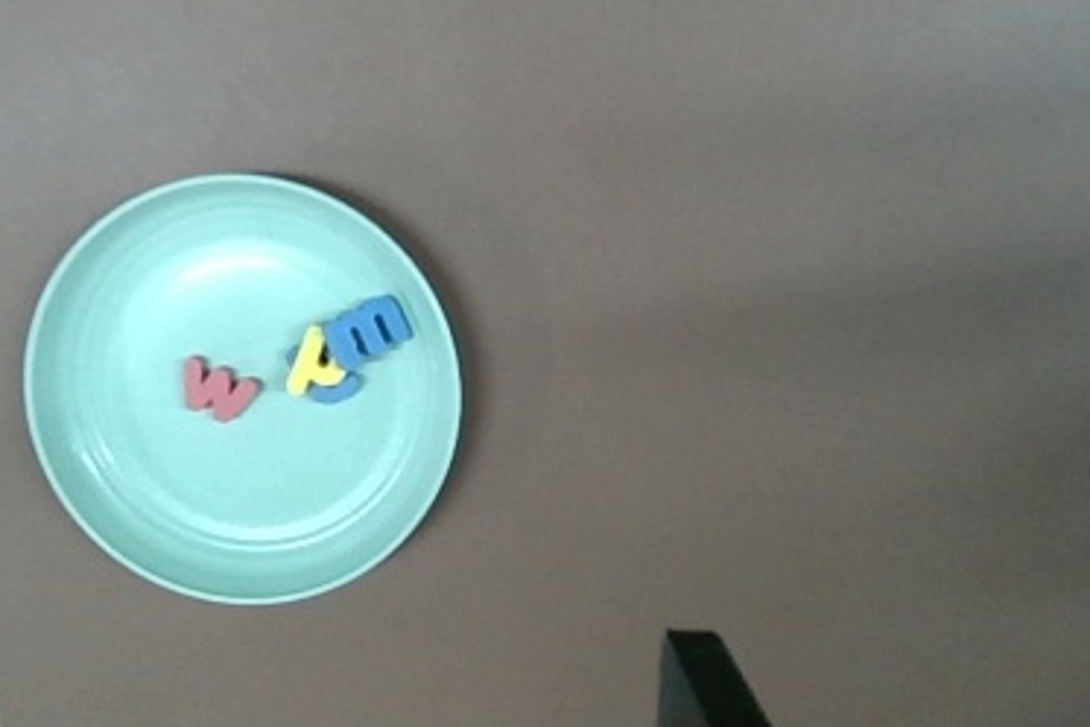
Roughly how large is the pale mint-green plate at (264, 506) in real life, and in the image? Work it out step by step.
Actual span ≈ 20.0 cm
Edges: (87, 233), (399, 545)
Span in pixels = √((399 - 87)² + (545 - 233)²) = 441 px
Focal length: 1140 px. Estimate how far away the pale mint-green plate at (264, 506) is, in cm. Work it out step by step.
Depth = focal length · actual span / span in pixels = 1140 · 20.0 / 441 = 51.7 cm
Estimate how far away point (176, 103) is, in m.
0.52
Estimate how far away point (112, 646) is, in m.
0.56
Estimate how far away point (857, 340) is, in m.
0.51
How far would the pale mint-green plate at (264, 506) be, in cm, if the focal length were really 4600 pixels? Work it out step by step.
Depth = focal length · actual span / span in pixels = 4600 · 20.0 / 441 = 208.6 cm
